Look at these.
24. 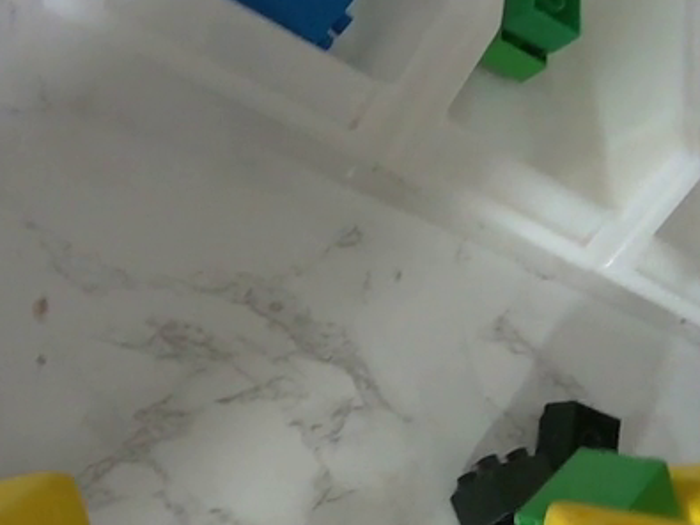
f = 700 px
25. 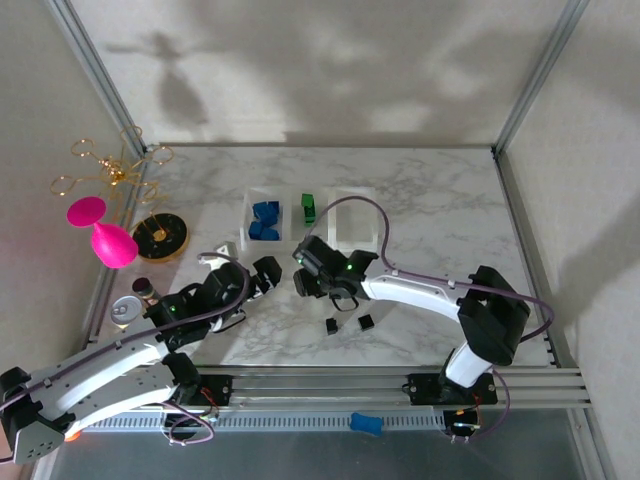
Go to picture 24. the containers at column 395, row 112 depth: 25.3cm
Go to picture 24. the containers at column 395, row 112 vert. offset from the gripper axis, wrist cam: 0.6cm up
